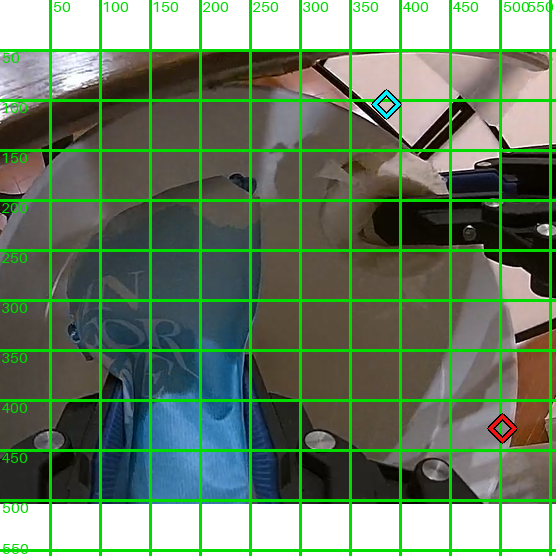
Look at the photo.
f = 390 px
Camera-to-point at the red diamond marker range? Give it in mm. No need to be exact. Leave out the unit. 188
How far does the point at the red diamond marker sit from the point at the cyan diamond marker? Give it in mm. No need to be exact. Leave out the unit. 1201
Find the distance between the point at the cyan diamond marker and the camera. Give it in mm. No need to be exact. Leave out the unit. 1176
